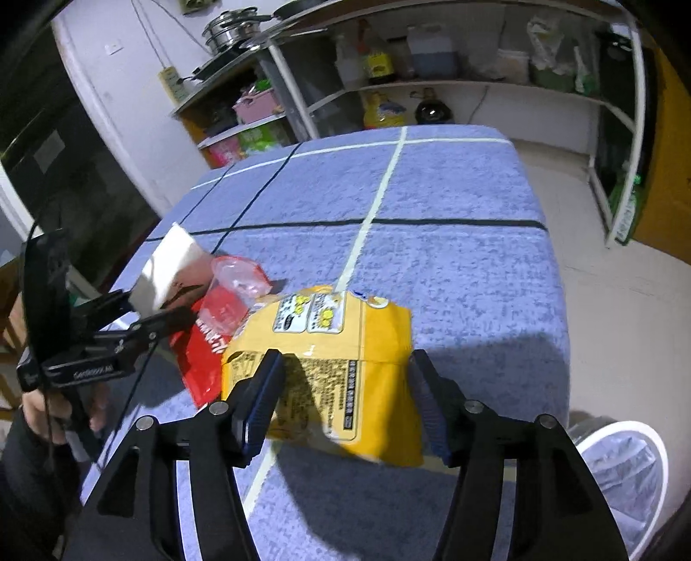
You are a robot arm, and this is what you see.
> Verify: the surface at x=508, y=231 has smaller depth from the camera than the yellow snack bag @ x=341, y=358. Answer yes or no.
No
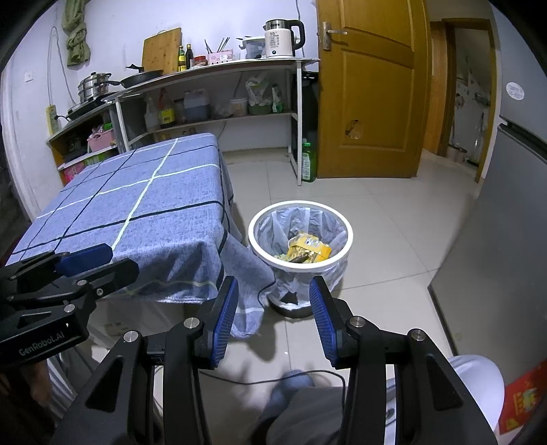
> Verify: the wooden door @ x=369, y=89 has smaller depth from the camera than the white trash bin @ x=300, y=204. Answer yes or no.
No
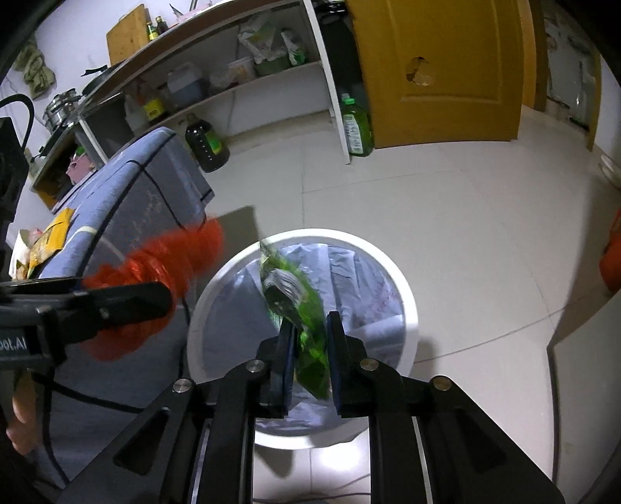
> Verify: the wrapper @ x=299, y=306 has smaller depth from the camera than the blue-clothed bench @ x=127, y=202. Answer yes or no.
Yes
